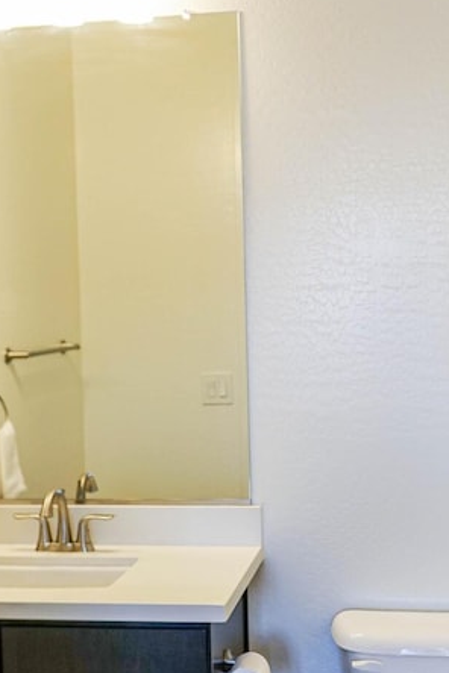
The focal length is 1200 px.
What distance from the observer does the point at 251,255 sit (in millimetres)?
2887

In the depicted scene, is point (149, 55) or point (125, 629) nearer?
point (125, 629)

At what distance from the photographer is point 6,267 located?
3.03 meters

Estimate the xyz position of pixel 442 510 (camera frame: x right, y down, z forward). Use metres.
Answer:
(0.52, 0.41, 2.82)

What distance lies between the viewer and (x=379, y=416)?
2840 millimetres

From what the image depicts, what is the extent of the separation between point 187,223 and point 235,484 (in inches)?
25.2

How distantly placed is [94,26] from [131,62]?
128 mm

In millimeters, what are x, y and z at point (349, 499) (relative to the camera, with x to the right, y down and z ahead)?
(300, 392, 2867)

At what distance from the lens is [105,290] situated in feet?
9.70

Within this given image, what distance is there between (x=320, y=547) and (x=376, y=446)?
28 cm

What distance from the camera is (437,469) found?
282cm

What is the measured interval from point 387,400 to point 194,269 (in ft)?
1.83

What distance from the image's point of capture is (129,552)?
2883mm

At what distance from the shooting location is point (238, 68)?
287 centimetres

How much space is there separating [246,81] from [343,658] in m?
1.36

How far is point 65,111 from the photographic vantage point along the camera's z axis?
2.97 metres

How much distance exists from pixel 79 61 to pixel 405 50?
30.7 inches

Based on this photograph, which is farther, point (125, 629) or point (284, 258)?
point (284, 258)

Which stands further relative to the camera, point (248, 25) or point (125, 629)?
point (248, 25)

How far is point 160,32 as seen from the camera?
291 centimetres

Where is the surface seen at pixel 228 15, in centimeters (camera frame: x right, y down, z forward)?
(1, -75, 287)
